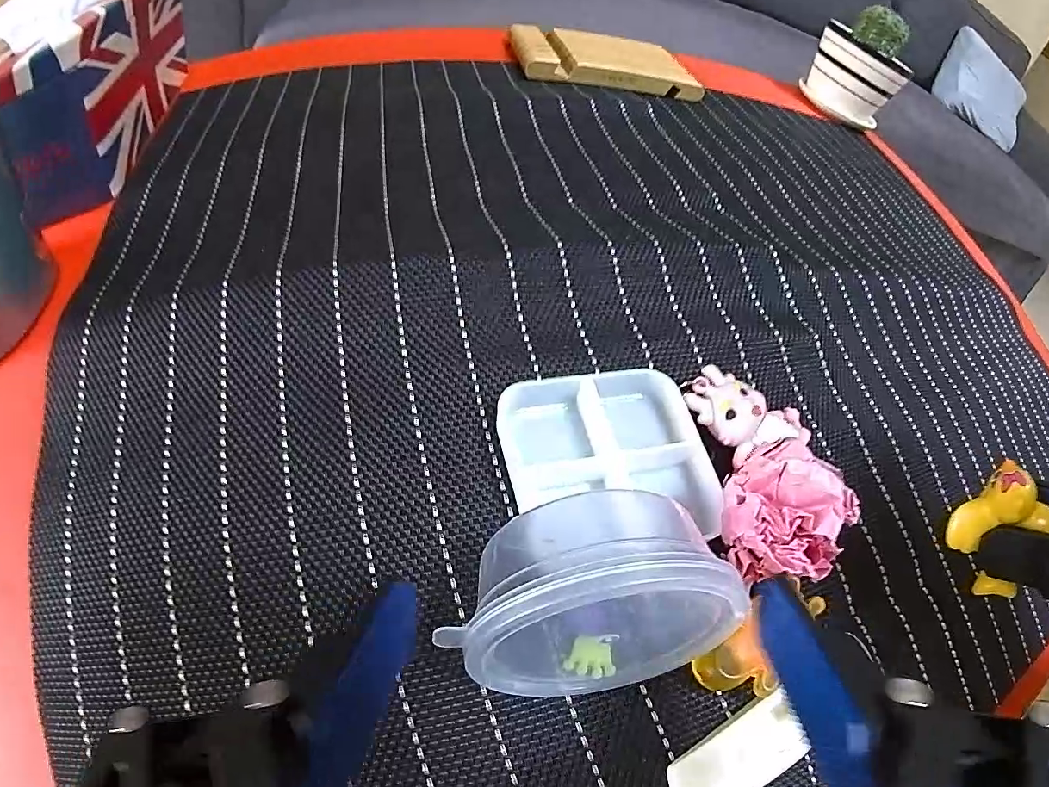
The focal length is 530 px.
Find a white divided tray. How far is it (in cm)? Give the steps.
Position in the image: (612, 428)
Opposite edges: (497, 428), (708, 458)
Apparent size = √((708 - 497)² + (458 - 428)²) = 213 px
Real size ≈ 6.2 cm
Distance = focal length × real size / apparent size = 530 × 6.2 / 213 = 15.4 cm
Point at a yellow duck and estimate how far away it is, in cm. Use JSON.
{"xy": [1009, 502], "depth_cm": 11.5}
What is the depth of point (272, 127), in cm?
20.0
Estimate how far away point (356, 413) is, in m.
0.145
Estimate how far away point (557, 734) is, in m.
0.119
